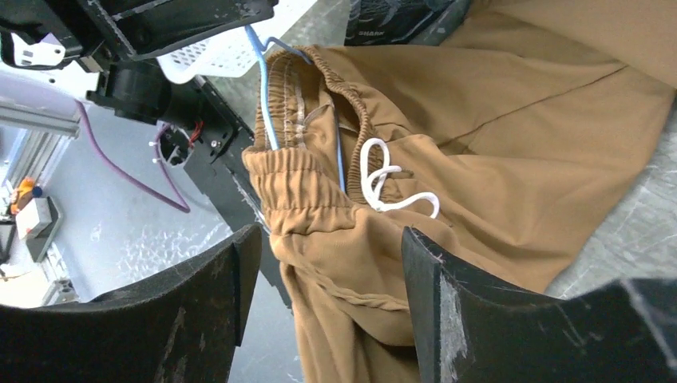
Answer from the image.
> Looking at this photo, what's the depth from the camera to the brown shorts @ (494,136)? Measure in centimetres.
33.8 centimetres
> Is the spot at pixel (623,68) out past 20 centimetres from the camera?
yes
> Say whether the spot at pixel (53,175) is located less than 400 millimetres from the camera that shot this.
no
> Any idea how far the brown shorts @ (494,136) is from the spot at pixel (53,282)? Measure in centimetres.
84.6 centimetres
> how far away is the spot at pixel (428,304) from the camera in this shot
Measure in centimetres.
9.8 centimetres
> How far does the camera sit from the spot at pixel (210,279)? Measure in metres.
0.092 metres
